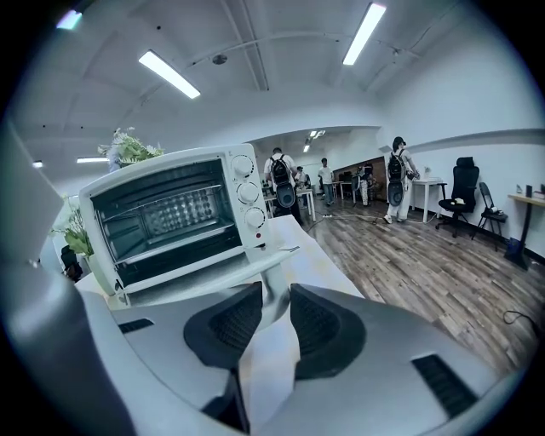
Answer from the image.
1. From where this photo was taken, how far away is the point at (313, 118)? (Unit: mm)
2633 mm
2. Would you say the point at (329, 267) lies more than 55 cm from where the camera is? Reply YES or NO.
NO
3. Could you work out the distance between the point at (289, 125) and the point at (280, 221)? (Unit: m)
3.176 m
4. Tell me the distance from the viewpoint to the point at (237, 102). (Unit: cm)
254.2 cm
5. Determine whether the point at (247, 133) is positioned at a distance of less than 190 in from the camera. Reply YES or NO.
YES
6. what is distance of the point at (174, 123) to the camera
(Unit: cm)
260.0 cm
